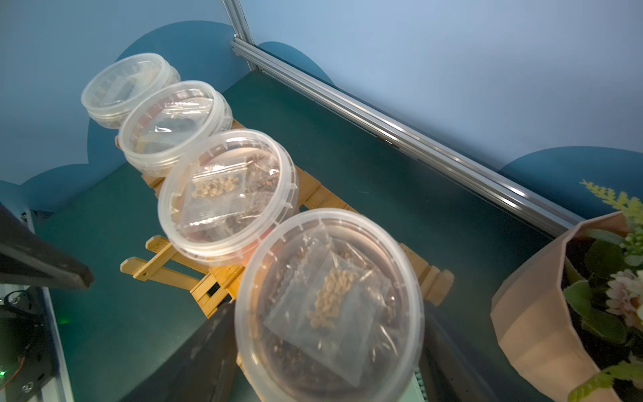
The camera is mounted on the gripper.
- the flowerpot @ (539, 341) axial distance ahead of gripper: 3.4 inches
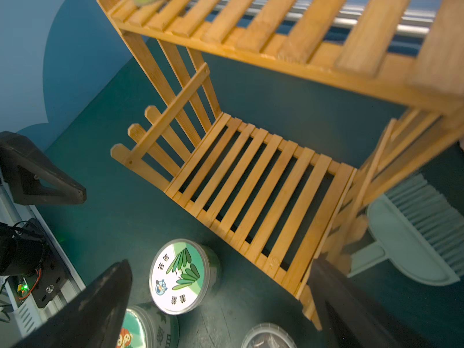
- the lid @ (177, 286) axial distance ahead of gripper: 3.9 inches
